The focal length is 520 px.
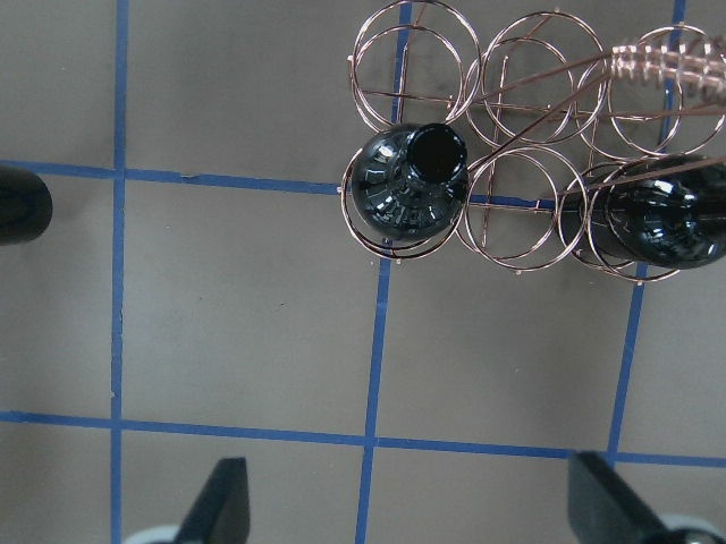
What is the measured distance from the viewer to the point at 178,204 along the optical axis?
1.550 feet

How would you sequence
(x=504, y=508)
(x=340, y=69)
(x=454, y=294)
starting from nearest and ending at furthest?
(x=340, y=69) < (x=454, y=294) < (x=504, y=508)

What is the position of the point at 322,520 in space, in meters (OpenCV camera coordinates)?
(-0.047, 0.251, 0.521)

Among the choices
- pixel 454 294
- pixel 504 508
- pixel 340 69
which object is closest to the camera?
pixel 340 69

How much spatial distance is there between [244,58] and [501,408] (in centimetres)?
39.9

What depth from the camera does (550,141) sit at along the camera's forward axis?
1.521 ft

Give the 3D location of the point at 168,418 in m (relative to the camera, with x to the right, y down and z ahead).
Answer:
(-0.193, 0.145, 0.503)

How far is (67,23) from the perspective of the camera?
17.63 inches

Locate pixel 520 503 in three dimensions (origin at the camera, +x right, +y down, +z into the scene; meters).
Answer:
(0.149, 0.234, 0.520)

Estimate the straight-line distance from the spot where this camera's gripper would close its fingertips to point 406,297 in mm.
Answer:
330

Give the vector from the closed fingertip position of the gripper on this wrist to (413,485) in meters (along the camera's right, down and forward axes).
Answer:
(0.032, 0.154, 0.356)

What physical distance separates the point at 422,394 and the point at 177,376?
23.4 centimetres

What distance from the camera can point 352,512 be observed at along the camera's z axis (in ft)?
1.705

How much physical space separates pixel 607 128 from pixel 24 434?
61.8 centimetres

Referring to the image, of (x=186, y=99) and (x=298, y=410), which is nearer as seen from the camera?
(x=186, y=99)

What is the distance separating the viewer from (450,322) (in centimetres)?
49.1

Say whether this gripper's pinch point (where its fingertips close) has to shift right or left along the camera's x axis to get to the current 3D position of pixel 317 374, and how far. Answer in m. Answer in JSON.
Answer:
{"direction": "left", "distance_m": 0.061}

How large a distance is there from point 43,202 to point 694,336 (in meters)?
0.588

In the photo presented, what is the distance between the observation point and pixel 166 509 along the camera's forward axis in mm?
518

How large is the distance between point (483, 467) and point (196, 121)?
0.422 m

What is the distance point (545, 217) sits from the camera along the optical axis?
18.73 inches

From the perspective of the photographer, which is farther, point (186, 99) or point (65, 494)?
point (65, 494)

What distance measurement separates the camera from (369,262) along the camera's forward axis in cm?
48.2

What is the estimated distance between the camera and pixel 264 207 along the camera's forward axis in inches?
18.66

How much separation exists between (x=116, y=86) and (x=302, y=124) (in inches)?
6.49

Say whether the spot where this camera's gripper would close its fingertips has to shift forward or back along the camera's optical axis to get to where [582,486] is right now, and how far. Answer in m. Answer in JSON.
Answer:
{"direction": "back", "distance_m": 0.024}

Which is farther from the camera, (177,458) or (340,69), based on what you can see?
(177,458)
